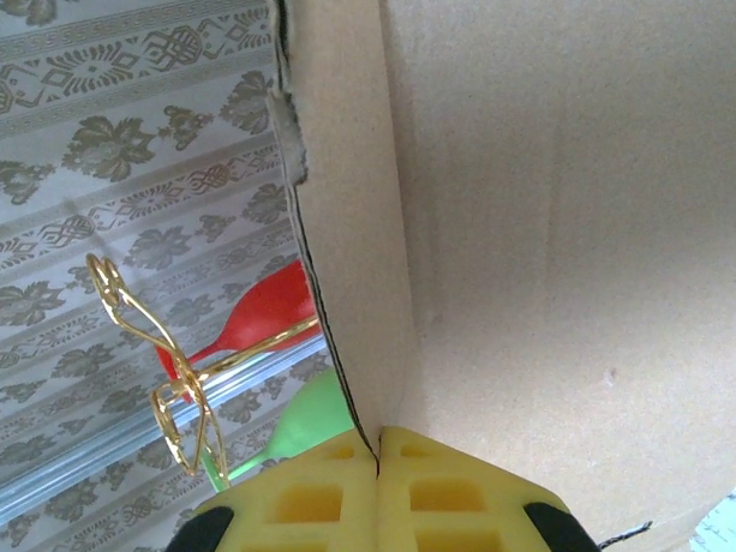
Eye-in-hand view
Estimate the distance from the camera to pixel column 393, row 481. Give it in mm. Digits only.
Answer:
70
What distance separates pixel column 7, row 151 from the camera in mm? Digits only.
Answer:
345
So how far away from us is pixel column 83, row 211 in this picture in mm? Digits only.
Answer:
420
Estimate the camera's range to pixel column 48, row 150. Give it in mm. Digits only.
Answer:
362
